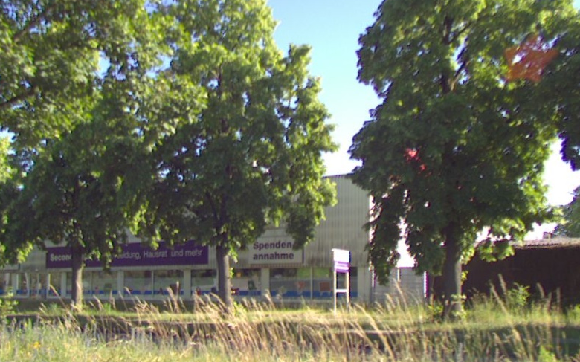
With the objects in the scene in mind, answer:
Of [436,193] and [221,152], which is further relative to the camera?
[221,152]

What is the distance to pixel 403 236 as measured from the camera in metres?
25.7

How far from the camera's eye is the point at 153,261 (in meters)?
46.2

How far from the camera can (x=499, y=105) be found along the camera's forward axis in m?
26.8

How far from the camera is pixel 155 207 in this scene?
107 ft

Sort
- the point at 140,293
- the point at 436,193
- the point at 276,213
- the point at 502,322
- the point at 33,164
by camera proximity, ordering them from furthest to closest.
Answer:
1. the point at 140,293
2. the point at 33,164
3. the point at 276,213
4. the point at 502,322
5. the point at 436,193

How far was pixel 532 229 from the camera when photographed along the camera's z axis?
2911 centimetres

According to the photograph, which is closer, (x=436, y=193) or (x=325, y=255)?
(x=436, y=193)

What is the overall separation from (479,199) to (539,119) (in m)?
2.91

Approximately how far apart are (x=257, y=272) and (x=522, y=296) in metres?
15.2

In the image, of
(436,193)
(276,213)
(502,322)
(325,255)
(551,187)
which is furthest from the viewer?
(325,255)

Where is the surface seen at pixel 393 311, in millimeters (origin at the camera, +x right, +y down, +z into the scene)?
(4651, 5887, 34901)

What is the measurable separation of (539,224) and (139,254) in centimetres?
2583

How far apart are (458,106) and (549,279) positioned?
1207 centimetres

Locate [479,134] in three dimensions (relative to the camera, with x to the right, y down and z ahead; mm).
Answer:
(5993, -1376, 25689)

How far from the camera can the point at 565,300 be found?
109 ft

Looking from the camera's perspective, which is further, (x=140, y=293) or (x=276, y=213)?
(x=140, y=293)

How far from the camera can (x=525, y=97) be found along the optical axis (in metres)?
26.1

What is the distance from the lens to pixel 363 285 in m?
38.7

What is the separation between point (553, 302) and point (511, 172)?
9.20 meters

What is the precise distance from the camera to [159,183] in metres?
32.4

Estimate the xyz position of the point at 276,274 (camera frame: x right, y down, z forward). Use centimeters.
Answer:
(-79, 524, 4299)

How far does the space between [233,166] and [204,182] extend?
5.30m
